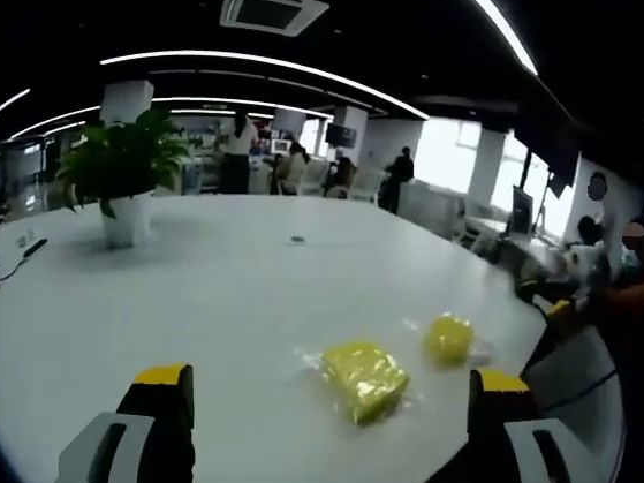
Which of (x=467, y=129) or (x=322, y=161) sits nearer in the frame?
(x=322, y=161)

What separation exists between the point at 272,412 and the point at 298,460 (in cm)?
6.2

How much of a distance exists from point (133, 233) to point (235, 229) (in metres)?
0.292

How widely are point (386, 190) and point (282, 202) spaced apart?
120.50 inches

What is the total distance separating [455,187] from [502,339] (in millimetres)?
4779

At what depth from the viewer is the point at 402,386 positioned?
0.735ft

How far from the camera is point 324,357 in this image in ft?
0.827

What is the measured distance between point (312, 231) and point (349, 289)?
0.324 metres

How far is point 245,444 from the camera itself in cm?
16.0

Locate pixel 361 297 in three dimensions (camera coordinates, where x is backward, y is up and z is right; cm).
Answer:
(-44.5, -10.6, 7.3)

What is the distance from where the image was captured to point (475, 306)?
475 millimetres

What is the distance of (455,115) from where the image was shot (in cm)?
411.2

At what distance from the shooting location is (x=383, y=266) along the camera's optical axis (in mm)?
599

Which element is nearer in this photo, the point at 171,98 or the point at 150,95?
the point at 150,95

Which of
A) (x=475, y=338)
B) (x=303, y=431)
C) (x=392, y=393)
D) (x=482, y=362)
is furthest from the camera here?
(x=475, y=338)

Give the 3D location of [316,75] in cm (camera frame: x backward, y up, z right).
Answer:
(-405.5, 332.0, -14.7)

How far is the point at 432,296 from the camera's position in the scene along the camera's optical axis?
490mm

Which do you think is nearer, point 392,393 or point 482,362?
point 392,393

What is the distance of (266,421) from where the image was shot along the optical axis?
0.191 meters

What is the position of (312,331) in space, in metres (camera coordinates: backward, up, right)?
(-0.338, -0.130, -0.014)

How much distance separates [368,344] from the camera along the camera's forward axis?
0.896 ft

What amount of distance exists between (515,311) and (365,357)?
0.506 m

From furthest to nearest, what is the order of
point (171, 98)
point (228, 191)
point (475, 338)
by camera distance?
point (171, 98) → point (228, 191) → point (475, 338)
